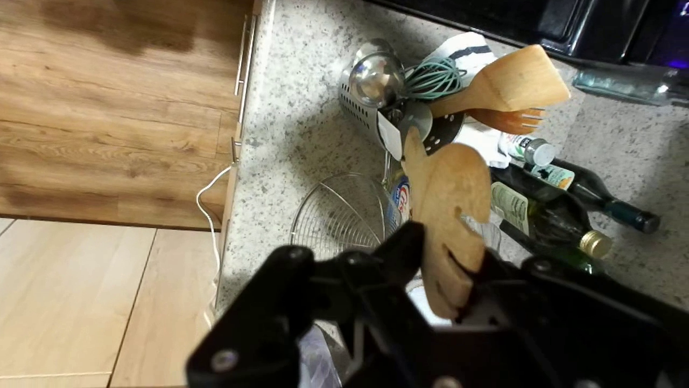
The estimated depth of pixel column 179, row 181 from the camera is 1.49 metres.
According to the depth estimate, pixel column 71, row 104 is 1.29 metres from the camera.
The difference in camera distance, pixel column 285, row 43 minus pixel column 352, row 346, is 0.45 metres.
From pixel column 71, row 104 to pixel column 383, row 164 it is 1.16 metres.
